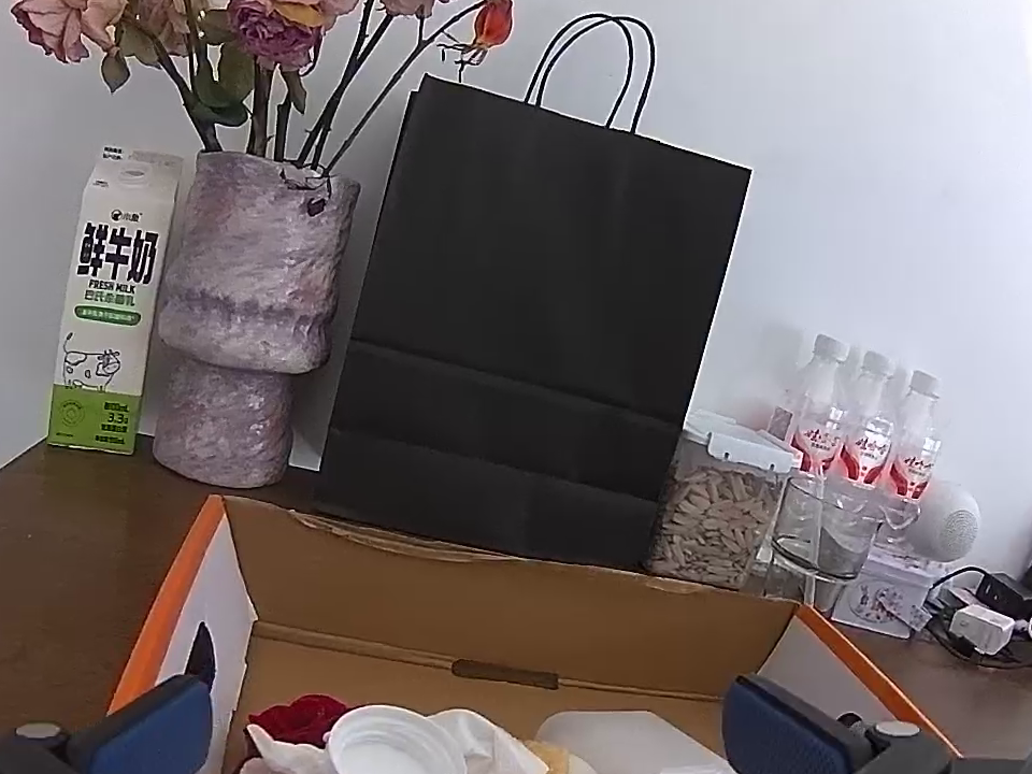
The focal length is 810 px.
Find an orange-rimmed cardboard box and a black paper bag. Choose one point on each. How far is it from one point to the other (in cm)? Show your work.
Orange-rimmed cardboard box: pixel (299, 601), depth ≈ 39.3 cm
Black paper bag: pixel (549, 257), depth ≈ 55.3 cm
Difference in the image plane ≈ 26.1 cm
Depth difference = 55.3 - 39.3 = 16.0 cm
Straight-line distance = √(difference in the image plane² + depth difference²) = √(26.1² + 16.0²) = 30.6 cm
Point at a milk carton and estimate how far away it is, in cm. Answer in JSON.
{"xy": [126, 209], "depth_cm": 52.6}
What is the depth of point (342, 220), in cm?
55.3
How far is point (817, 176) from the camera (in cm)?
64.6
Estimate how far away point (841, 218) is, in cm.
65.8
